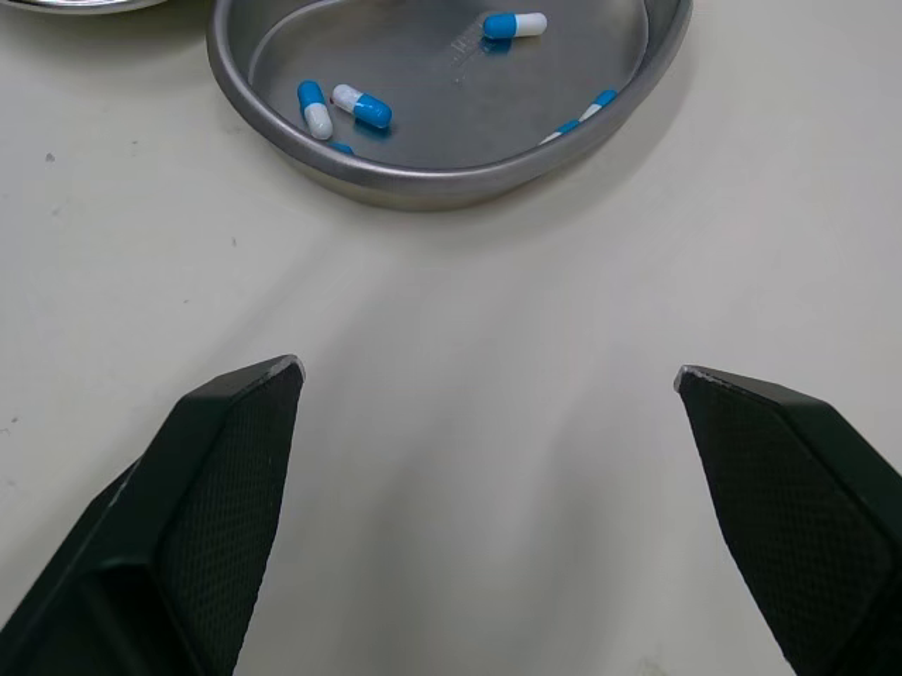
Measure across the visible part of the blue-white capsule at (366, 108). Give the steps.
Real size ≈ 2.0 cm
Endpoints: (333, 93), (391, 119)
Size in the image = √((391 − 333)² + (119 − 93)²) = 64 px
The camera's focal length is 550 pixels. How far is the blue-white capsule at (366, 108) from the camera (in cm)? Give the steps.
Distance = focal length × real size ÷ size in the image = 550 × 2.0 ÷ 64 = 17.2 cm
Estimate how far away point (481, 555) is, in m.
0.130
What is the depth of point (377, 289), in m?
0.152
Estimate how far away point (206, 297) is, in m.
0.146
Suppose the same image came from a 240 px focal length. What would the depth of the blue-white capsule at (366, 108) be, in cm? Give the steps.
Distance = focal length × real size ÷ size in the image = 240 × 2.0 ÷ 64 = 7.5 cm
